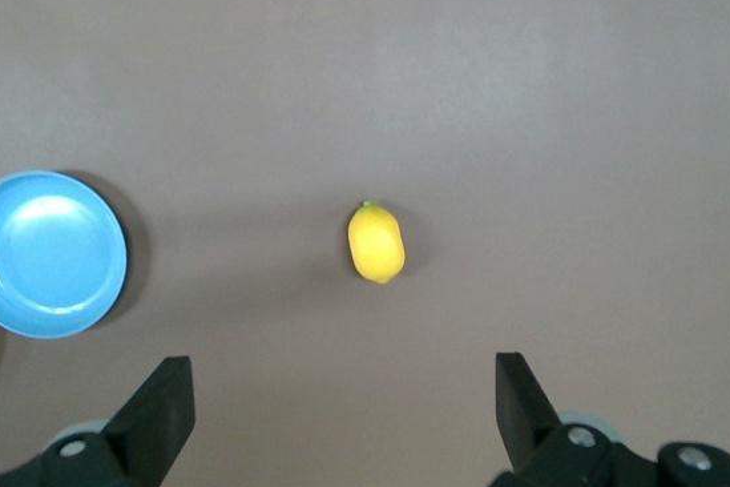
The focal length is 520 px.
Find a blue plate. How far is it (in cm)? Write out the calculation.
Location: (40, 245)
Edge pixels: (41, 172), (41, 337)
Apparent span = 337 - 172 = 165 px
Real span ≈ 19.5 cm
Depth = focal length · real span / apparent span = 520 · 19.5 / 165 = 61.5 cm
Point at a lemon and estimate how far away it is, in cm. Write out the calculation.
Location: (378, 250)
Edge pixels: (366, 201), (384, 283)
Apparent span = √((384 - 366)² + (283 - 201)²) = 84 px
Real span ≈ 9.2 cm
Depth = focal length · real span / apparent span = 520 · 9.2 / 84 = 57.0 cm
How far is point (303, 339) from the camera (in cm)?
62.3
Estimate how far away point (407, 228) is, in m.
0.611
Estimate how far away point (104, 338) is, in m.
0.627
